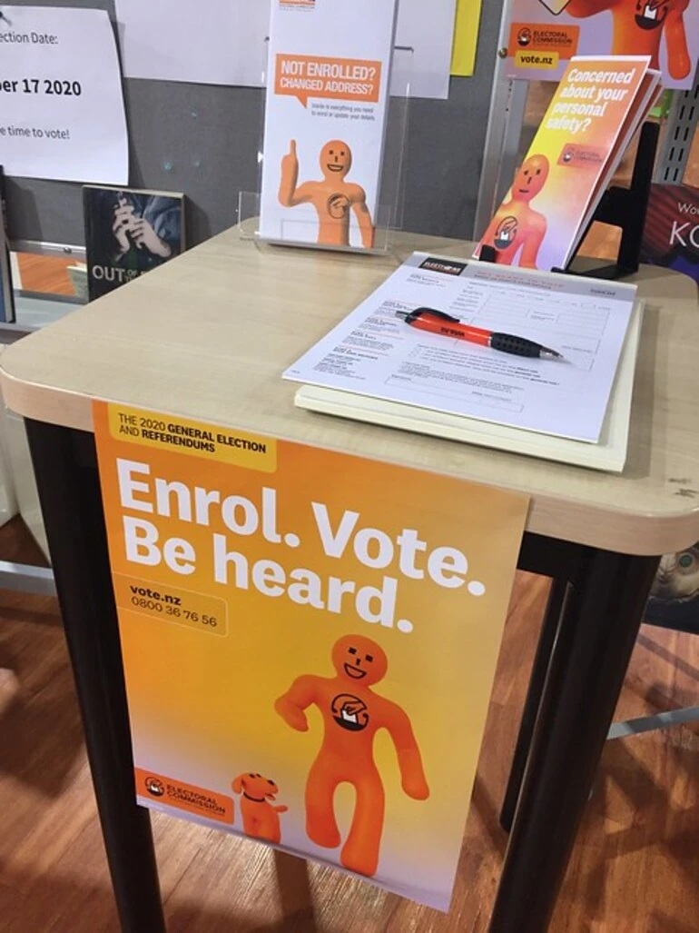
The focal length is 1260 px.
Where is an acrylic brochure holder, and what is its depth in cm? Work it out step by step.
Pixel: (385, 184)
Edges: (284, 244), (411, 48)
Size in the image = √((411 − 284)² + (244 − 48)²) = 234 px
Real size ≈ 21.0 cm
Depth = focal length × real size ÷ size in the image = 1260 × 21.0 ÷ 234 = 113.1 cm
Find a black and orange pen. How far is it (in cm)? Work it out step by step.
Pixel: (476, 334)
Edges: (397, 312), (563, 358)
Size in the image = √((563 − 397)² + (358 − 312)²) = 172 px
Real size ≈ 12.2 cm
Depth = focal length × real size ÷ size in the image = 1260 × 12.2 ÷ 172 = 89.4 cm
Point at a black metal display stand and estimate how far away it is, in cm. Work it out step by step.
Pixel: (620, 213)
Edges: (575, 273), (659, 126)
Size in the image = √((659 − 575)² + (273 − 126)²) = 169 px
Real size ≈ 14.8 cm
Depth = focal length × real size ÷ size in the image = 1260 × 14.8 ÷ 169 = 110.3 cm
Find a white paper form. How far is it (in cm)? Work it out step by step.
Pixel: (482, 368)
Edges: (289, 368), (619, 348)
Size in the image = √((619 − 289)² + (368 − 348)²) = 331 px
Real size ≈ 23.0 cm
Depth = focal length × real size ÷ size in the image = 1260 × 23.0 ÷ 331 = 87.6 cm
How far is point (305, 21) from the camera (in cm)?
108.9
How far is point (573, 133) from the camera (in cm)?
106.7
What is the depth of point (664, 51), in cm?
110.3
